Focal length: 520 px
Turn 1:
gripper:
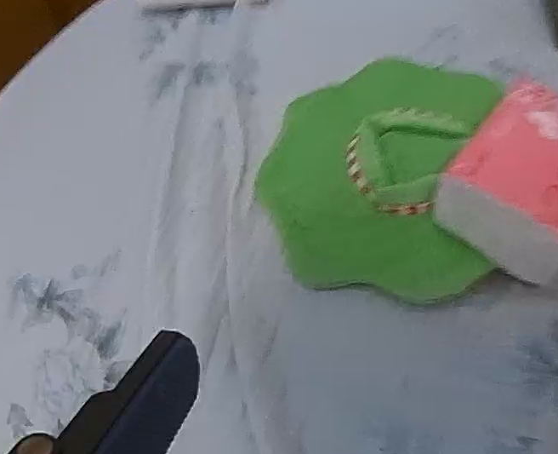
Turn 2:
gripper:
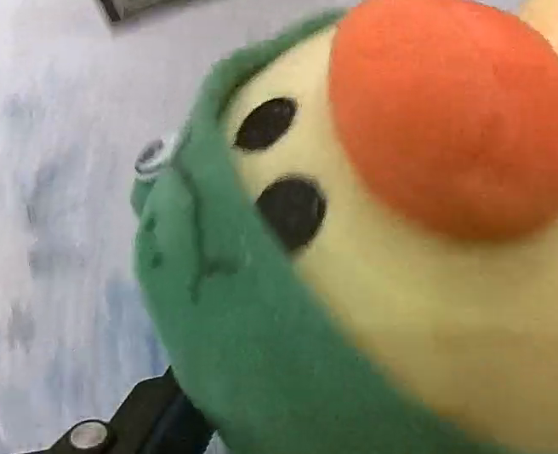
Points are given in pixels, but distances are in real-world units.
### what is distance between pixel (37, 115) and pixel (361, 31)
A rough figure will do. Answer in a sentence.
I get 22 centimeters.

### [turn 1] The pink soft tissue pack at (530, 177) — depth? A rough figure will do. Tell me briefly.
Depth: 26 centimeters.

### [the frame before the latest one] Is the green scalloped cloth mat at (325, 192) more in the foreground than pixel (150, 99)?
yep

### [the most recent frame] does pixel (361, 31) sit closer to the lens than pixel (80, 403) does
yep

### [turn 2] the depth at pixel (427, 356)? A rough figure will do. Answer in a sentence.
I'd say 7 centimeters.

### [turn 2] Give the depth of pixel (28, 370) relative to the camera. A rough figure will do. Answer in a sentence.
I'd say 19 centimeters.

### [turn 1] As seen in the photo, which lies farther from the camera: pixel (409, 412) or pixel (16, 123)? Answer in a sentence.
Pixel (16, 123) is further away.

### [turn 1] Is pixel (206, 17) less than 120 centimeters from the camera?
yep

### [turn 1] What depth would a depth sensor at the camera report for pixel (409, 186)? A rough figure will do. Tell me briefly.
Depth: 34 centimeters.

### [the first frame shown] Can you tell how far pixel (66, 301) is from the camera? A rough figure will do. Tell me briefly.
Approximately 37 centimeters.

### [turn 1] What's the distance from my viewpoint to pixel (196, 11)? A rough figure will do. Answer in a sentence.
It's about 54 centimeters away.

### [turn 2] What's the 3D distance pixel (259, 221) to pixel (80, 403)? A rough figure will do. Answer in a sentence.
It comes to 14 centimeters.

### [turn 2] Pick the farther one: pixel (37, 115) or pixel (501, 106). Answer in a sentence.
Pixel (37, 115), it's more distant.

